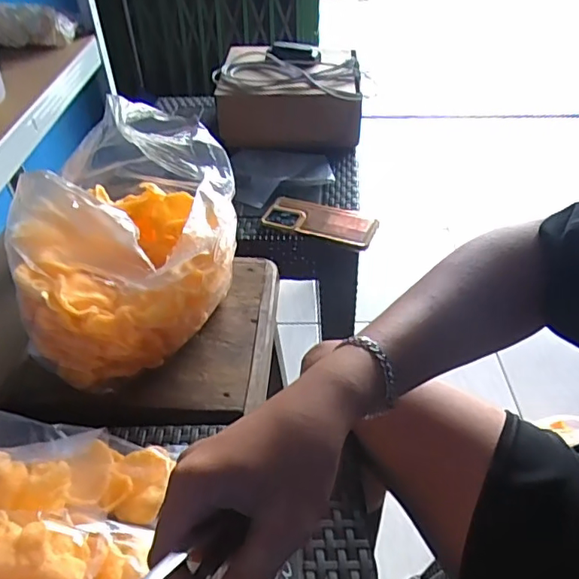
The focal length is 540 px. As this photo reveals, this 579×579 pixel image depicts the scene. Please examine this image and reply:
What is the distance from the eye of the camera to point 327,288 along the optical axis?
2.796 feet

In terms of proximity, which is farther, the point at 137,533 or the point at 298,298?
the point at 298,298

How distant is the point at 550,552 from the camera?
0.42m

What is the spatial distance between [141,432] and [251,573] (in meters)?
0.33

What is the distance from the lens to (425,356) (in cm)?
33.8

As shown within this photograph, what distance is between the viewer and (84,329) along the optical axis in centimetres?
53.7

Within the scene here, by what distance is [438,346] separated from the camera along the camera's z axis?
0.34 meters

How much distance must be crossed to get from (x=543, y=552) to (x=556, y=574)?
0.055ft

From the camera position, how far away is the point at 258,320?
676 mm

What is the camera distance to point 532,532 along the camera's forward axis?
427 mm

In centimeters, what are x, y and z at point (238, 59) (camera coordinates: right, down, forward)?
(-9.3, -42.3, 101.2)

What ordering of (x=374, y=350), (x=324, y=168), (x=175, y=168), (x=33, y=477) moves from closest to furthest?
(x=374, y=350) → (x=33, y=477) → (x=175, y=168) → (x=324, y=168)

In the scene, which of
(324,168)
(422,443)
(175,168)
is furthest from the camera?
(324,168)

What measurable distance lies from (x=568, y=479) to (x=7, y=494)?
459 millimetres

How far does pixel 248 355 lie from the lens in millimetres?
628

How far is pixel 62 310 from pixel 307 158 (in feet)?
1.75

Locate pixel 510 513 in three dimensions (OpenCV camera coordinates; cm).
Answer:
(18.1, 18.3, 43.7)

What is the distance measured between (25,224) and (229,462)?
40.2cm

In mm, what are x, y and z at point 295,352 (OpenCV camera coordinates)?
(14, 151, 1301)

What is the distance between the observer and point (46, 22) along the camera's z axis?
941 millimetres

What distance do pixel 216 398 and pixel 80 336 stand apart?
0.15 m

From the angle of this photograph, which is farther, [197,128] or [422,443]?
[197,128]
